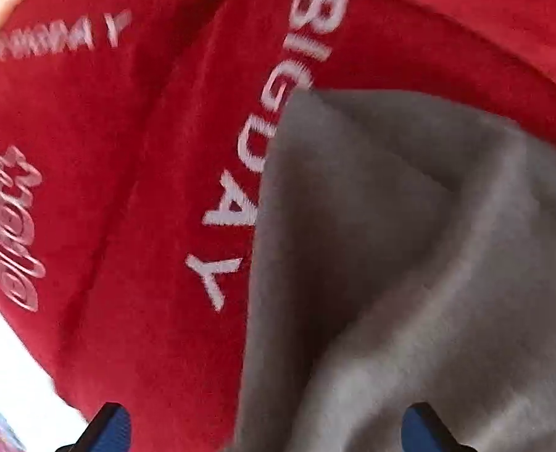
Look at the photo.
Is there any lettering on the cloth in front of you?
Yes, there is pale lettering on the cloth.
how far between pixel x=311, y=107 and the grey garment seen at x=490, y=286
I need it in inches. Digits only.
4.7
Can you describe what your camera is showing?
A piece of grey fabric lies in folds over a red cloth with pale lettering, and the tips of your gripper show at the bottom edge.
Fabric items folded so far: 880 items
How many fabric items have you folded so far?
880 items
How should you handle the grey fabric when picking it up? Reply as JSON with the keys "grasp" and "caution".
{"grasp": "pinch a raised fold between the fingers and lift slowly", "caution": "avoid catching the cloth underneath it"}
